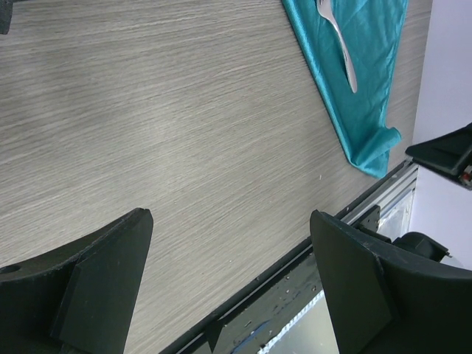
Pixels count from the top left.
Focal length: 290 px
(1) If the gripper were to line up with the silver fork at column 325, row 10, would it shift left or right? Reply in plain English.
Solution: I'm going with right.
